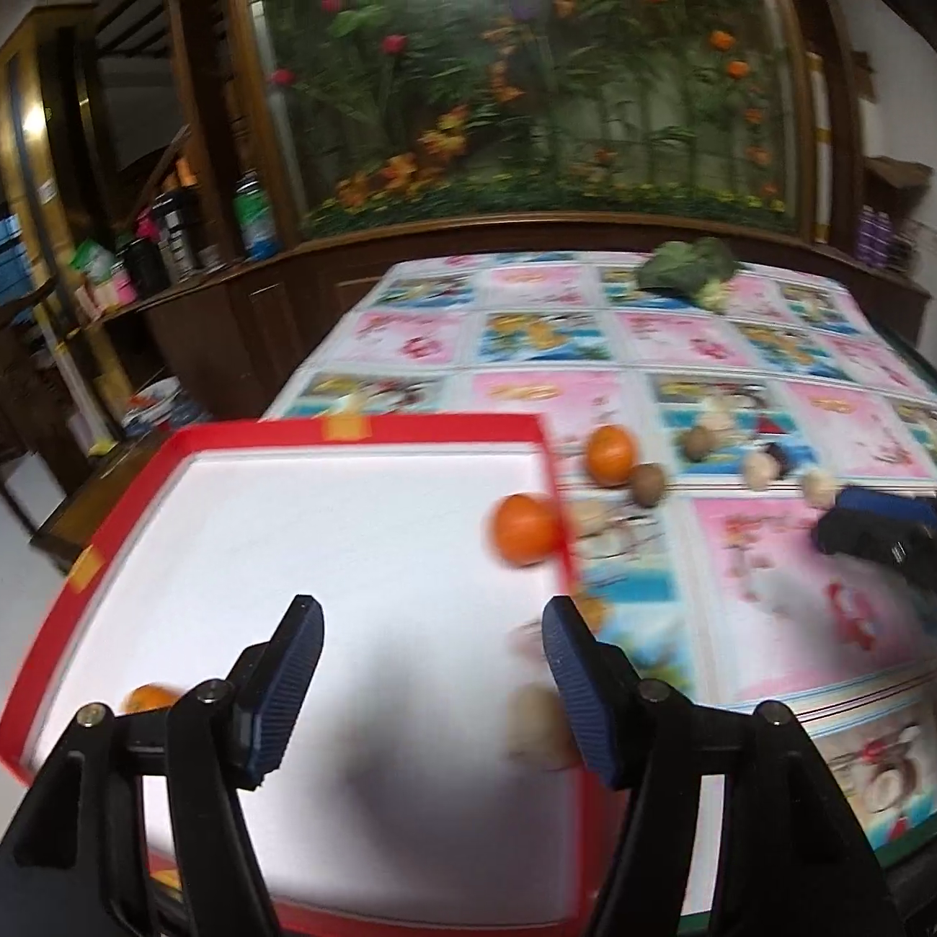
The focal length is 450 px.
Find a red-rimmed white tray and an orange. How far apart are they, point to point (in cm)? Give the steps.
Red-rimmed white tray: pixel (395, 818), depth ≈ 12.6 cm
Orange: pixel (523, 525), depth ≈ 19.4 cm
Difference across the image ≈ 11.5 cm
Depth difference = 19.4 - 12.6 = 6.8 cm
Straight-line distance = √(difference across the image² + depth difference²) = √(11.5² + 6.8²) = 13.4 cm
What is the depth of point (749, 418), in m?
0.273
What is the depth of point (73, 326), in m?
1.418
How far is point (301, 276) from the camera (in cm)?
132.6
